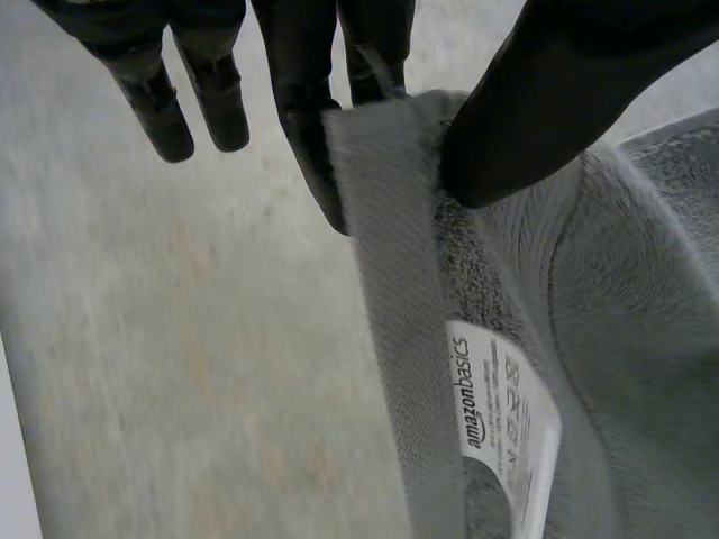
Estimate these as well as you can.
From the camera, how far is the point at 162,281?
62.6 centimeters
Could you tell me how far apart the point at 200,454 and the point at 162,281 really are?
24.3 centimeters
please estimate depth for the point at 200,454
55.1 centimeters
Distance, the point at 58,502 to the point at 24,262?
32.9 centimeters
